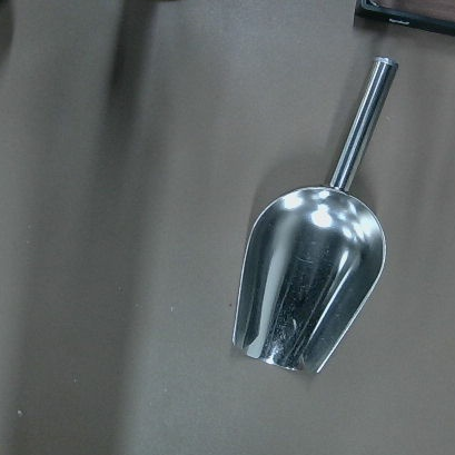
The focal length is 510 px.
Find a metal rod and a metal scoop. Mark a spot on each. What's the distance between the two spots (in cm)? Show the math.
Metal rod: at (382, 73), depth ≈ 34.5 cm
Metal scoop: at (315, 249), depth ≈ 37.5 cm
Difference in the image plane ≈ 12.7 cm
Depth difference = 37.5 - 34.5 = 3.0 cm
Straight-line distance = sqrt(difference in the image plane^2 + depth difference^2) = sqrt(12.7^2 + 3.0^2) = 13.0 cm
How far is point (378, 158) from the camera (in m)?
0.403
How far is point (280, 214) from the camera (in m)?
0.365
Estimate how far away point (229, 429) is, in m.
0.405
